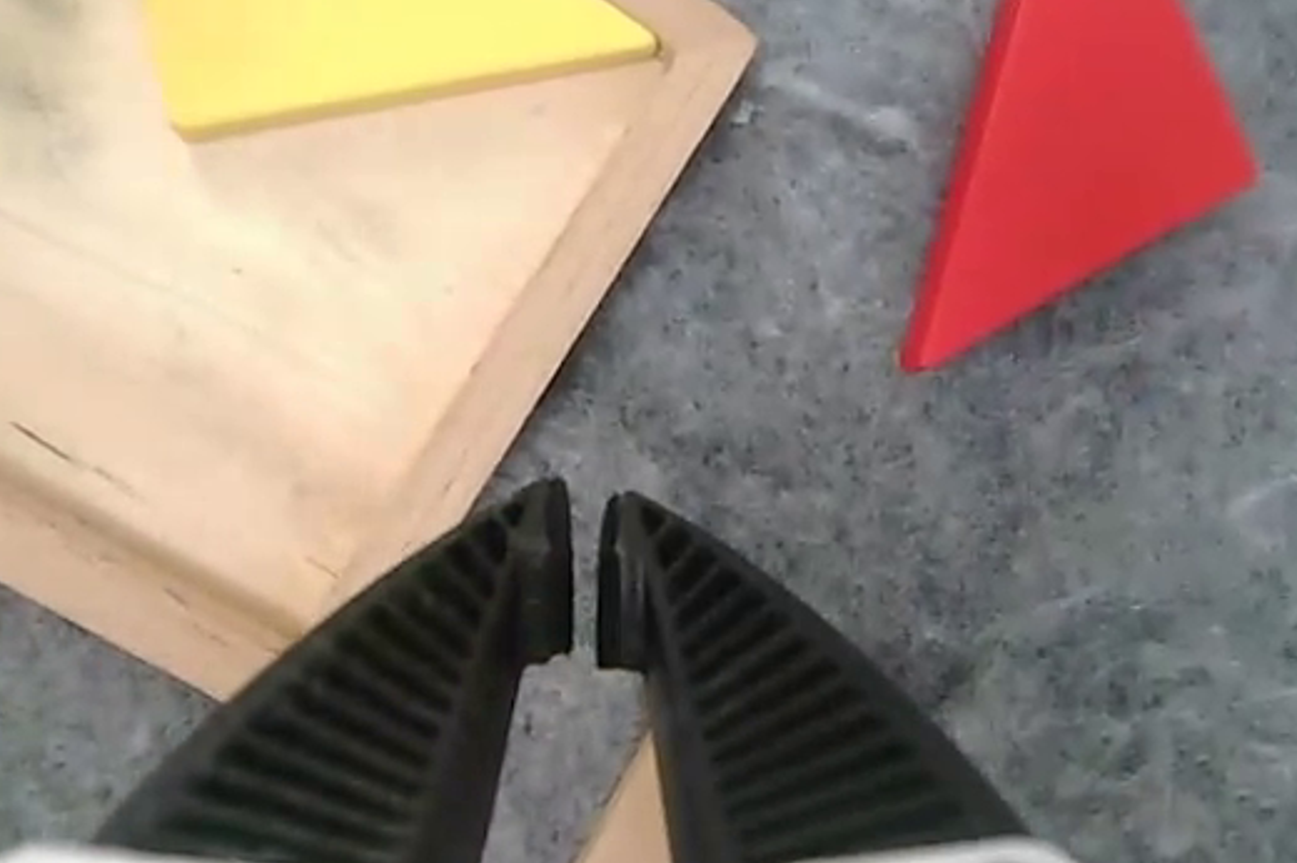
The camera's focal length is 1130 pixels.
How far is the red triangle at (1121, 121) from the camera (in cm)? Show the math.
True span ≈ 4.9 cm
Endpoints: (978, 80), (1255, 161)
Apparent span = √((1255 - 978)² + (161 - 80)²) = 289 px
Distance from the camera = focal length · true span / apparent span = 1130 · 4.9 / 289 = 19.2 cm
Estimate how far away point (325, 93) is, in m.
0.161
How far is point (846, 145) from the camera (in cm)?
18.2
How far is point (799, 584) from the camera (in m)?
0.181
